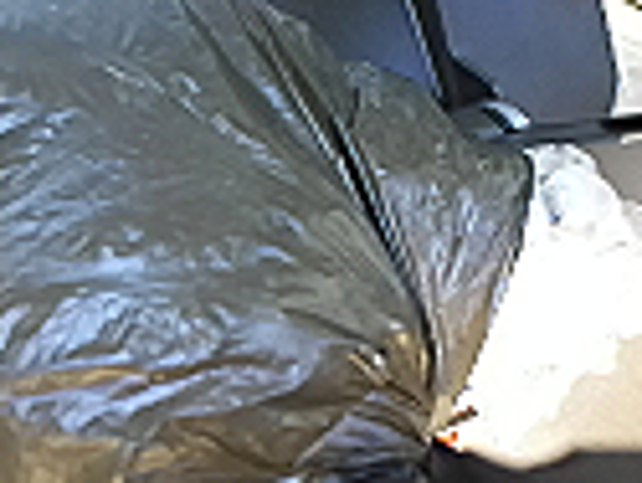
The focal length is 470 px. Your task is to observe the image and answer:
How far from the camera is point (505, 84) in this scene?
52.5 centimetres

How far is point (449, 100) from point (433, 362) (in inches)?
16.56

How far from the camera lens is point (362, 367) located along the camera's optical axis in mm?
122

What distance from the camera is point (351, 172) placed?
0.465 feet

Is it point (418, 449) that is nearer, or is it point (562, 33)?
point (418, 449)

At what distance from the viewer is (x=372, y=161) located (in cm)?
14.3

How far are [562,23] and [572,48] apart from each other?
0.032m

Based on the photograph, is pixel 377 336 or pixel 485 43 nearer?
pixel 377 336

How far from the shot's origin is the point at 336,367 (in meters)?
0.120

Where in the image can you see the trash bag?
(177, 244)

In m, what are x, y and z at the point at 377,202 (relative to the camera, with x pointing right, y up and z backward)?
(0.017, 0.011, -0.139)

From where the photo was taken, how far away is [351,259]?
5.04 inches

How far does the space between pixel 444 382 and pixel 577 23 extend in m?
0.580

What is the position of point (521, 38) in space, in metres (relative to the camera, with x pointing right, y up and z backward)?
(0.225, 0.229, -0.529)

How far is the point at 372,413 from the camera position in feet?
0.402

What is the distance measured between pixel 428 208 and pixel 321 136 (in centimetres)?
4.0

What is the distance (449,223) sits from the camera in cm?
14.1
